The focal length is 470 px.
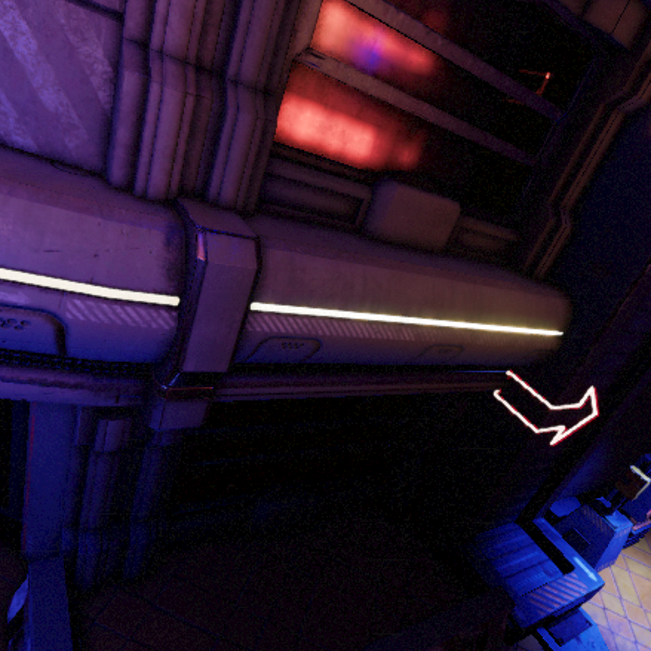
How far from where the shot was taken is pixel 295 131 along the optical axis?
4408mm

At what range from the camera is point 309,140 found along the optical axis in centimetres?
450

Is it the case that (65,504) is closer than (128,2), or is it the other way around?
(128,2)

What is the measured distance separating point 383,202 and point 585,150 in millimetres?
2885

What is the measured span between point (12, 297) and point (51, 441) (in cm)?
239

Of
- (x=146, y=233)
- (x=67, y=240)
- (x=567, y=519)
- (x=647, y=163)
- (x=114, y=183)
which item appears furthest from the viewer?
(x=567, y=519)

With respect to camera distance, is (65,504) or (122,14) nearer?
(122,14)

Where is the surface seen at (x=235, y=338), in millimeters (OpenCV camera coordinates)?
(-660, 111, 3564)

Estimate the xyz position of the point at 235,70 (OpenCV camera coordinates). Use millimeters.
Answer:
(-626, -1788, 3537)

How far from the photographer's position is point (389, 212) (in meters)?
4.87

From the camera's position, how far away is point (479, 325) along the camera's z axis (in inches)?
205

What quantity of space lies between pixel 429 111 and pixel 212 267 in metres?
2.99

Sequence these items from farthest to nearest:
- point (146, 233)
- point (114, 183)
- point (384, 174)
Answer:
point (384, 174) > point (114, 183) > point (146, 233)

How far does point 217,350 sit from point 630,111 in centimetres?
556

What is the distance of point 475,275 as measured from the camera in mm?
5147

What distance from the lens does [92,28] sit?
3.26 meters

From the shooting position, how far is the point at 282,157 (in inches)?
173

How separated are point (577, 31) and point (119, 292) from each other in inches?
210

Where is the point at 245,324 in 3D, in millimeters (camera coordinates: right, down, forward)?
(-590, 1, 3611)

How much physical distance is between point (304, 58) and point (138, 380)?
2.97 meters

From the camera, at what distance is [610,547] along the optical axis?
27.3 feet

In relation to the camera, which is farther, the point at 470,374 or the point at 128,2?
the point at 470,374

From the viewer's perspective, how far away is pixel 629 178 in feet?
18.6
